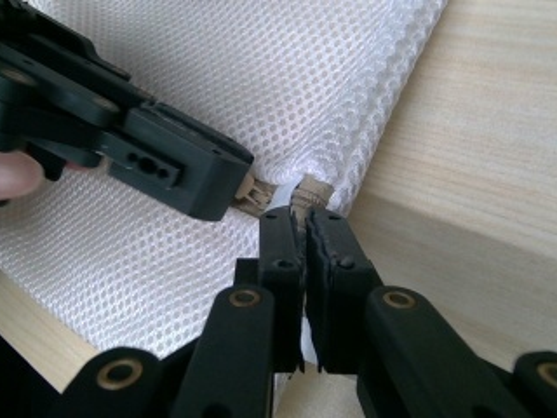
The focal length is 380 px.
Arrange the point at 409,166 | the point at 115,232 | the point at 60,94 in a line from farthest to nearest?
the point at 115,232
the point at 409,166
the point at 60,94

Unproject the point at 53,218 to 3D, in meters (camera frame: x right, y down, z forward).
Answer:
(-0.114, 0.005, 0.185)

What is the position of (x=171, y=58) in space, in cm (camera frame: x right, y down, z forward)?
(-5.0, -7.0, 17.3)

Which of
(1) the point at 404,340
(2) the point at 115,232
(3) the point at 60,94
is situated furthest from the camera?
(2) the point at 115,232

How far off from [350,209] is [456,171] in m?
0.036

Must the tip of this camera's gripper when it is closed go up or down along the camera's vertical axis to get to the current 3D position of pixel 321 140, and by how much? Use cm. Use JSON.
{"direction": "up", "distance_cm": 2.7}

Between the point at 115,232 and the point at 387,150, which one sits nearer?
the point at 387,150

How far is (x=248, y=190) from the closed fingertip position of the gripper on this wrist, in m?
0.030

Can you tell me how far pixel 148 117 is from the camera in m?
0.117

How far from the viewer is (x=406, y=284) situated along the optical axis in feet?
0.410

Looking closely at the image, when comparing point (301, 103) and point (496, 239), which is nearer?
point (496, 239)

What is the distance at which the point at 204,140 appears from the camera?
0.124 meters

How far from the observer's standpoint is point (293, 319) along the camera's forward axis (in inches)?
3.00

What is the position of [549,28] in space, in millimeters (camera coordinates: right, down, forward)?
(84, -56, 121)

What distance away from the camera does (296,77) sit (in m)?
0.149

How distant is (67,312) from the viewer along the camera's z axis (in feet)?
0.563

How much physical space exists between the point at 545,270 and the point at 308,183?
74 mm

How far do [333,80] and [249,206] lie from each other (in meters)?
0.057

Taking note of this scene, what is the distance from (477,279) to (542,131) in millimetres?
49

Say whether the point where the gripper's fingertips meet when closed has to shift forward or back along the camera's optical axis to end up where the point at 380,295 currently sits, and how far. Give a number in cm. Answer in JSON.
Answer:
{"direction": "back", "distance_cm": 4.3}

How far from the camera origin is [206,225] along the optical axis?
149mm

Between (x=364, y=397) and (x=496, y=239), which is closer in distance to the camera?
(x=364, y=397)

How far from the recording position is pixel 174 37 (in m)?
0.175

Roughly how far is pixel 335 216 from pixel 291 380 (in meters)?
0.066

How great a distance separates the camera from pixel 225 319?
62 mm

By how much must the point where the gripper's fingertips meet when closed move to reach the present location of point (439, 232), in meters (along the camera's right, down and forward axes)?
(0.048, 0.001, 0.011)

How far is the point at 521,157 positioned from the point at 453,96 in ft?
0.094
